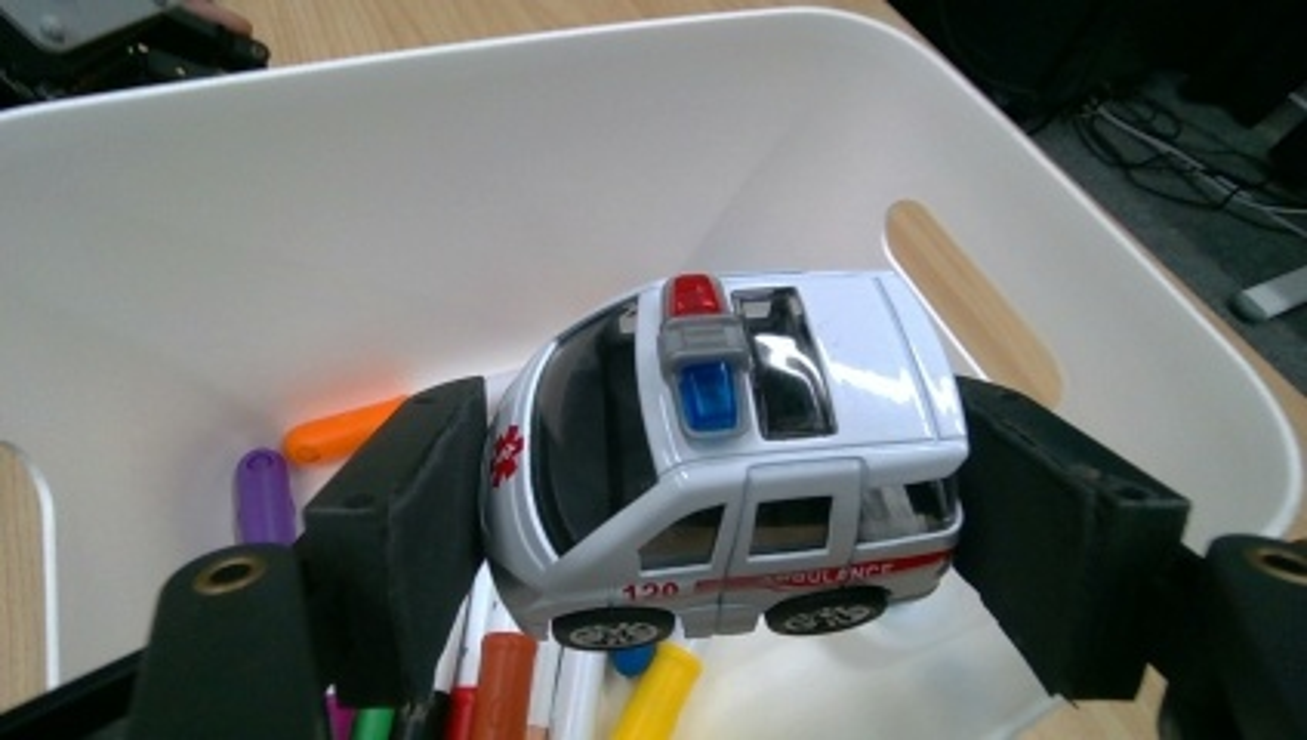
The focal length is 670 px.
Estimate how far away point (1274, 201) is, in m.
1.563
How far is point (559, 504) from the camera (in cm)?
8.1
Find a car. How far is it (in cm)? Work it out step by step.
Location: (729, 436)
Edge pixels: (484, 474), (967, 438)
Size in pixels = √((967 - 484)² + (474 - 438)²) = 484 px
Physical size ≈ 5.9 cm
Depth = focal length · physical size / size in pixels = 670 · 5.9 / 484 = 8.2 cm
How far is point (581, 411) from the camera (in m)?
0.085
